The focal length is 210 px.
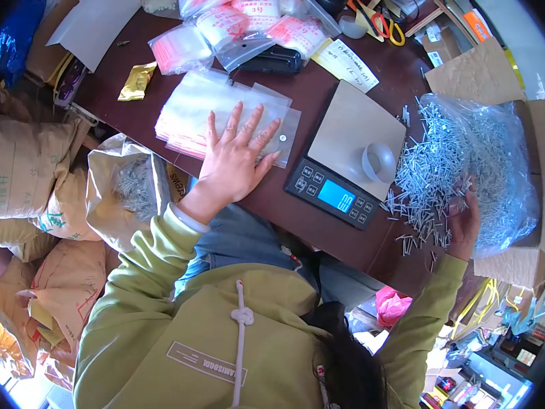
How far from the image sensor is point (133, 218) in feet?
1.402

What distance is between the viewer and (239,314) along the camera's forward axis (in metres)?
0.205

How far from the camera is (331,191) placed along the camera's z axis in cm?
32.8

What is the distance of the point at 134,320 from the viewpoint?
16.5 cm

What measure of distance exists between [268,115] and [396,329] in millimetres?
456

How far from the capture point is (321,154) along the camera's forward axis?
30.2cm

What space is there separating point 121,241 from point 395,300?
89.9 centimetres

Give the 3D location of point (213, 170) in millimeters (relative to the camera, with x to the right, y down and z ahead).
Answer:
(-84, -47, 285)

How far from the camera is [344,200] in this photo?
33.3cm

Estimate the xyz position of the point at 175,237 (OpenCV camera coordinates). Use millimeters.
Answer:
(-126, 44, 251)

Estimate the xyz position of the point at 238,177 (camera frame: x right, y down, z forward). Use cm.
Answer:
(-4.6, -3.7, 28.3)

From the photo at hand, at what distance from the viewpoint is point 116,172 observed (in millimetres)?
444

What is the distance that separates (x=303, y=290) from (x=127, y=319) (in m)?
0.266

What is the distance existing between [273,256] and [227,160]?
0.213 meters

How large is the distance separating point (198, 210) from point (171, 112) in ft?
0.548

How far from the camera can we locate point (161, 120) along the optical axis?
0.927 ft

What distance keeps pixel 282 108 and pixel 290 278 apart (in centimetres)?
27.9

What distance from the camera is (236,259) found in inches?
13.83
